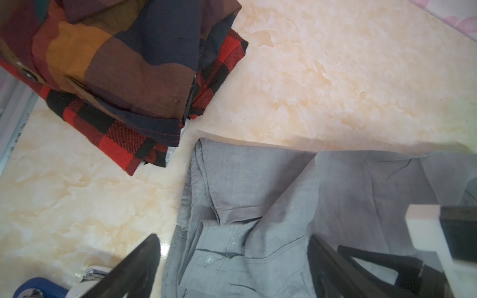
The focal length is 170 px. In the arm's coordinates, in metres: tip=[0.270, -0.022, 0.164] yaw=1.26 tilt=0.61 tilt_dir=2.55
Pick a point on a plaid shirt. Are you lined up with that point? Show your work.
Plaid shirt: at (113, 59)
Where the gripper would land if lowered vertically: (212, 202)
Error right in the picture ~ -0.094 m
Error up in the picture ~ 0.130 m
Picture right, in the arm's axes = (cos(yaw), sin(yaw)) = (cos(1.26), sin(1.26)) = (0.306, 0.952)
Picture up, in the arm's axes = (-sin(yaw), cos(yaw)) = (-0.952, 0.306)
Move = error right * picture right + error up * picture up = -0.094 * (0.306, 0.952) + 0.130 * (-0.952, 0.306) = (-0.153, -0.050) m
Goal = tip + move = (0.270, -0.022) + (-0.153, -0.050) = (0.117, -0.072) m
Distance to move = sqrt((-0.153)**2 + (-0.050)**2) = 0.161 m
Lined up (within 0.02 m)? 0.161 >= 0.02, so no
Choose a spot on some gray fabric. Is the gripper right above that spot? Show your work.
Gray fabric: at (262, 197)
Where the gripper would land if lowered vertically: (212, 202)
Error right in the picture ~ 0.078 m
Error up in the picture ~ 0.001 m
Picture right, in the arm's axes = (cos(yaw), sin(yaw)) = (cos(1.26), sin(1.26)) = (0.306, 0.952)
Picture up, in the arm's axes = (-sin(yaw), cos(yaw)) = (-0.952, 0.306)
Move = error right * picture right + error up * picture up = 0.078 * (0.306, 0.952) + 0.001 * (-0.952, 0.306) = (0.023, 0.075) m
Goal = tip + move = (0.270, -0.022) + (0.023, 0.075) = (0.293, 0.053) m
Distance to move = sqrt(0.023**2 + 0.075**2) = 0.078 m
Lined up (within 0.02 m)? 0.078 >= 0.02, so no
